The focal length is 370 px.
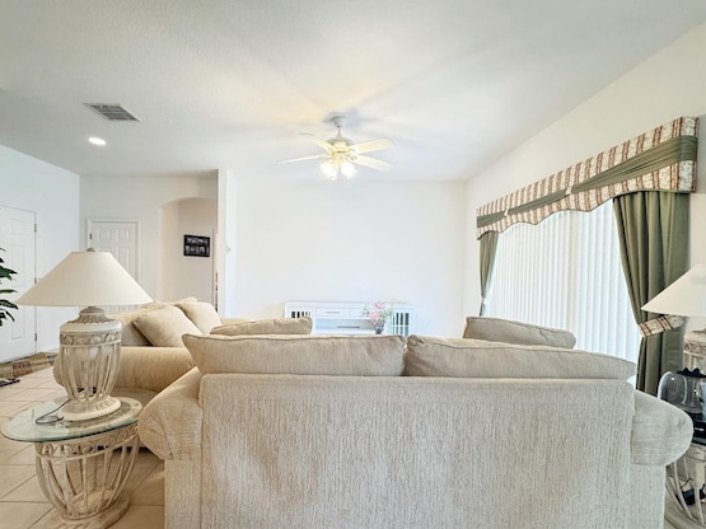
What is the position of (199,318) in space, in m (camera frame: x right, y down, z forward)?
(-1.28, 0.45, 3.02)

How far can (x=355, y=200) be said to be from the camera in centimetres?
569

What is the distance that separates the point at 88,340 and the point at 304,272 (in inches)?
161

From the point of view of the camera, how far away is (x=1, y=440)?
2.34 metres

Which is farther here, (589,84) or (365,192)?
(365,192)

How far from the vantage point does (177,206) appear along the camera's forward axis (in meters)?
6.21

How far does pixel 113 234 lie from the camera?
17.5ft

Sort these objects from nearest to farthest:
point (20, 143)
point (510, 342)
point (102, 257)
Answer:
point (102, 257), point (510, 342), point (20, 143)

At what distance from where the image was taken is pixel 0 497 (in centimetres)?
176

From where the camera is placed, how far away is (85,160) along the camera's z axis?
458 cm

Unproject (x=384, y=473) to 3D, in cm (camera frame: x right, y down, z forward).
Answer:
(12, 82, 145)

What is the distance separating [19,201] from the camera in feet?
14.3

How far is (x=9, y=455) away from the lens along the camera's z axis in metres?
2.18

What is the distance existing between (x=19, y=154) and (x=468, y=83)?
5.05m

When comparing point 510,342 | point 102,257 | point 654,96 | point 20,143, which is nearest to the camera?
point 102,257

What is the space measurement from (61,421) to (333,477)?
1215 millimetres

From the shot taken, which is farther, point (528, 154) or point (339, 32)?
point (528, 154)

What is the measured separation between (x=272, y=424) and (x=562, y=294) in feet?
9.72

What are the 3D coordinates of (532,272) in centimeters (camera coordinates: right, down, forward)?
(181, 9, 393)

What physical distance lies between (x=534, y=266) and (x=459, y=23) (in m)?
2.56

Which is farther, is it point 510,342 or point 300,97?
point 300,97

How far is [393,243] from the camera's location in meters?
5.70

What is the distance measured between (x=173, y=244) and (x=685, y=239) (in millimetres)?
6200
